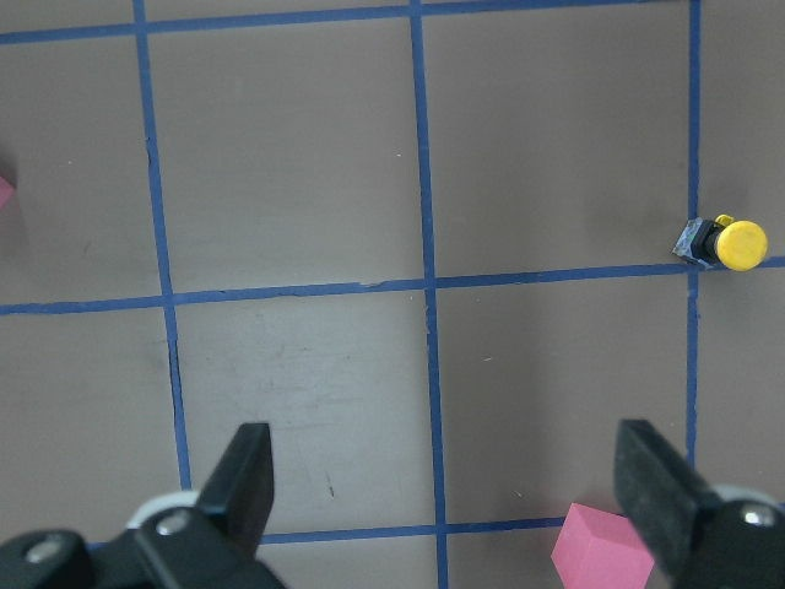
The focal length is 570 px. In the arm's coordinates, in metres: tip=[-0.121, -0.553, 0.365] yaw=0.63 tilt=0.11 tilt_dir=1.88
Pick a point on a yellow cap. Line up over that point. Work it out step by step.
Yellow cap: at (742, 242)
Spot straight below the gripper: (411, 293)
Gap right in the image: about 0.254 m
Gap up in the image: about 0.043 m
Image right, in the arm's axes = (cos(yaw), sin(yaw)) = (cos(0.63), sin(0.63)) = (0.808, 0.589)
Image up, in the arm's axes = (-sin(yaw), cos(yaw)) = (-0.589, 0.808)
Move = gap right * image right + gap up * image up = 0.254 * (0.808, 0.589) + 0.043 * (-0.589, 0.808) = (0.180, 0.184) m
New position = tip + move = (-0.121, -0.553) + (0.180, 0.184) = (0.059, -0.369) m
Distance to move = sqrt(0.180^2 + 0.184^2) = 0.257 m
Lined up before the move (within 0.02 m)? 0.257 >= 0.02, so no
